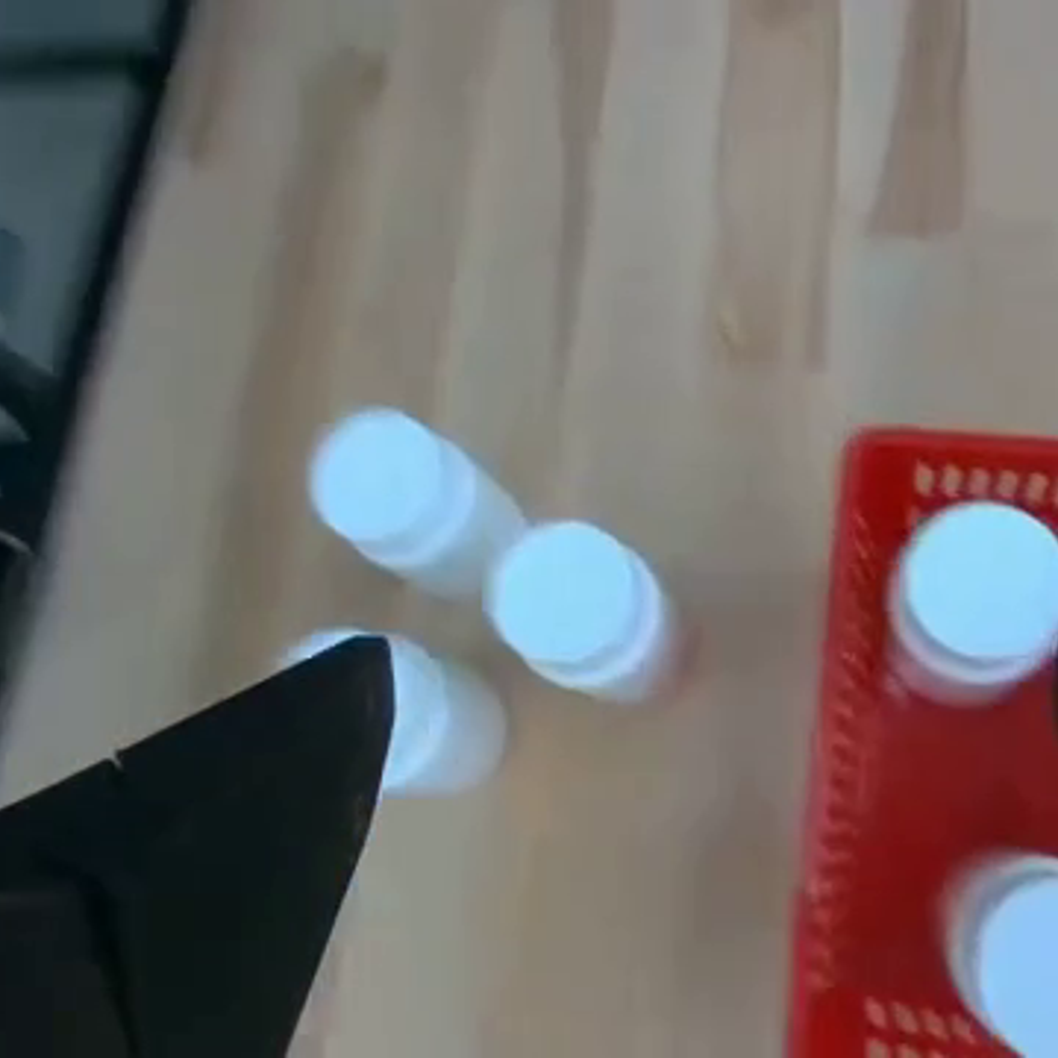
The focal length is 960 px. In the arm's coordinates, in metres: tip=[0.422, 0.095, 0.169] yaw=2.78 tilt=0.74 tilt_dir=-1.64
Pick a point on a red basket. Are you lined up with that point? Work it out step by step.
Red basket: pixel (941, 783)
Spot straight below the gripper: (842, 781)
Offset right in the image ~ 0.024 m
Offset up in the image ~ 0.002 m
Image right, in the arm's axes = (cos(yaw), sin(yaw)) = (cos(2.78), sin(2.78)) = (-0.935, 0.354)
Image up, in the arm's axes = (-sin(yaw), cos(yaw)) = (-0.354, -0.935)
Move = offset right * image right + offset up * image up = 0.024 * (-0.935, 0.354) + 0.002 * (-0.354, -0.935) = (-0.023, 0.007) m
Target = tip + move = (0.422, 0.095) + (-0.023, 0.007) = (0.399, 0.102) m
Distance to move = sqrt((-0.023)**2 + 0.007**2) = 0.024 m
Lined up (within 0.02 m)? 0.024 >= 0.02, so no
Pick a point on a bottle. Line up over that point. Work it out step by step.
Bottle: pixel (407, 498)
Spot straight below the gripper: (842, 781)
Offset right in the image ~ -0.104 m
Offset up in the image ~ 0.068 m
Image right, in the arm's axes = (cos(yaw), sin(yaw)) = (cos(2.78), sin(2.78)) = (-0.935, 0.354)
Image up, in the arm's axes = (-sin(yaw), cos(yaw)) = (-0.354, -0.935)
Move = offset right * image right + offset up * image up = -0.104 * (-0.935, 0.354) + 0.068 * (-0.354, -0.935) = (0.073, -0.100) m
Target = tip + move = (0.422, 0.095) + (0.073, -0.100) = (0.495, -0.005) m
Distance to move = sqrt(0.073**2 + (-0.100)**2) = 0.124 m
Lined up before the move (within 0.02 m)? 0.124 >= 0.02, so no
